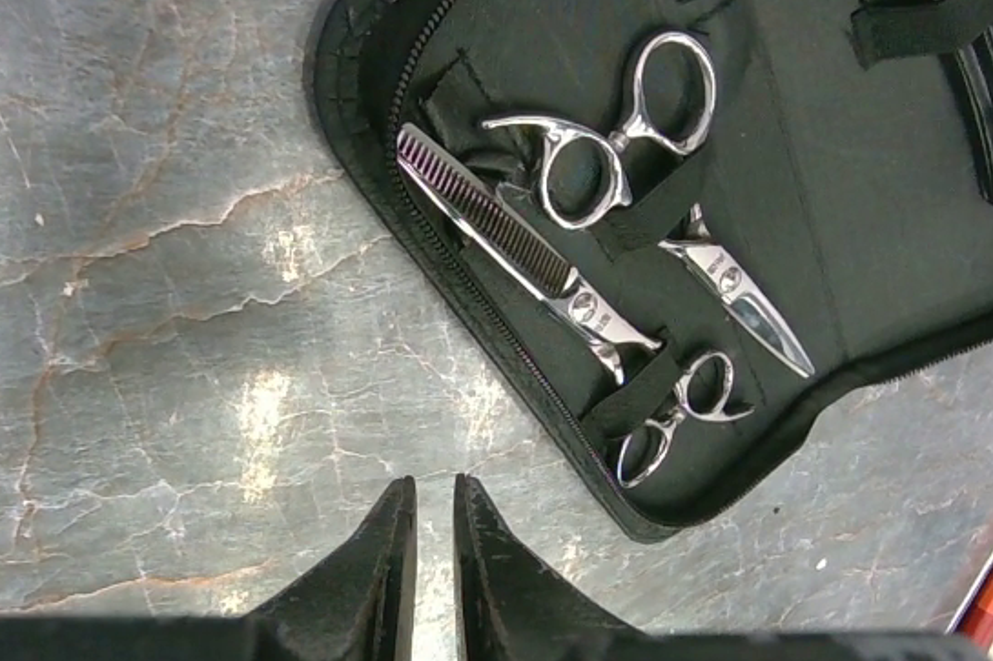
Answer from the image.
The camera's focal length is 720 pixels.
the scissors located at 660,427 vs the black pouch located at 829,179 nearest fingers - the scissors
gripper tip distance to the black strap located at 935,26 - 0.167 meters
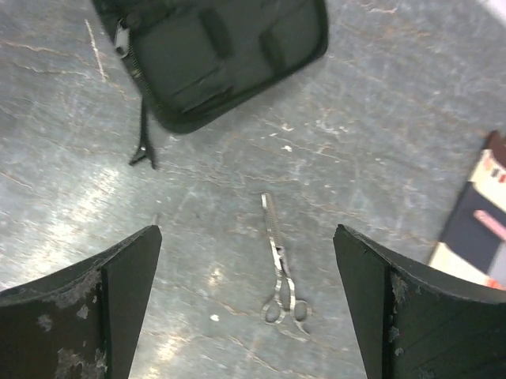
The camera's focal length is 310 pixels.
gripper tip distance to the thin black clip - 0.216 meters
